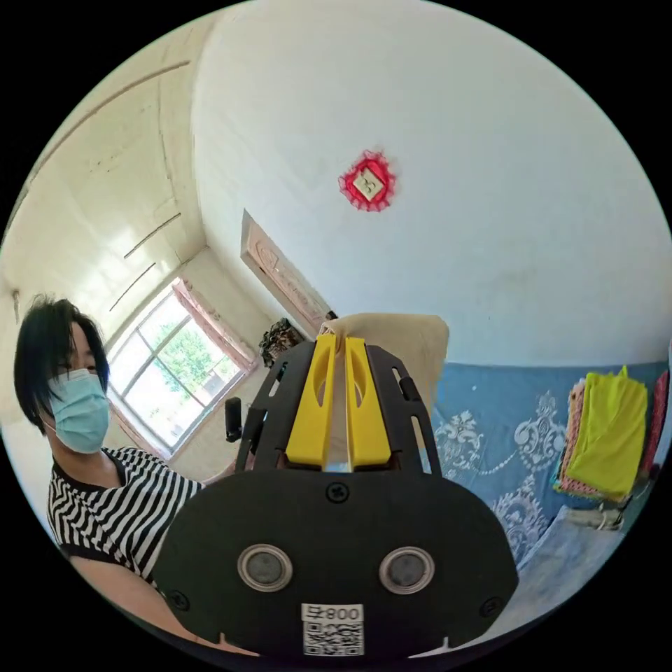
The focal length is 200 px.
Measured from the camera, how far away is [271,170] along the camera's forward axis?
835mm

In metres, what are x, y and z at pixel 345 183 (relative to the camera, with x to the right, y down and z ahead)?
(0.027, -0.685, 0.687)

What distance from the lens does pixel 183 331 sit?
280.9 centimetres

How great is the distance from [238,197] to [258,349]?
8.174 feet

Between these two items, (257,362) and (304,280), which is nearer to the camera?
(304,280)

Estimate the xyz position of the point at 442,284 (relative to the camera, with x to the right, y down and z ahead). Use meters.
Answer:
(0.458, -0.254, 0.779)

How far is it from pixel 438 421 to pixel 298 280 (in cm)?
162.5

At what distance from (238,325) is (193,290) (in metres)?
0.992

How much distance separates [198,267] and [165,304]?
0.908m

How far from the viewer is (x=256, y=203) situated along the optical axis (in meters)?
1.165

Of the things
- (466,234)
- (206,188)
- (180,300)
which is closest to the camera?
(466,234)

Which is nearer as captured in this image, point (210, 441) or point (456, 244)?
point (456, 244)

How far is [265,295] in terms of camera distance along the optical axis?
261.3 cm

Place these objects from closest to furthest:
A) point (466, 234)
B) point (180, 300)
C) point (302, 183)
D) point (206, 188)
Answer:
point (466, 234) → point (302, 183) → point (206, 188) → point (180, 300)

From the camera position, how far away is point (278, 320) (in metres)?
3.027

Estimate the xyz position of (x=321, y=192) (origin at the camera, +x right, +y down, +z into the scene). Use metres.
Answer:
(-0.087, -0.733, 0.798)

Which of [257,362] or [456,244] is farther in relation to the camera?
[257,362]

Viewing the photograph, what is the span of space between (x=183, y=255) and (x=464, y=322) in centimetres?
372.9

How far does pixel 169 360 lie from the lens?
8.799 feet

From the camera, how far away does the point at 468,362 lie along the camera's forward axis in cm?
99.3

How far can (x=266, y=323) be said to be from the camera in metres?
3.309

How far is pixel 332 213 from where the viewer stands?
2.855 ft

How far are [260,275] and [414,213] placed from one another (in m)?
2.151
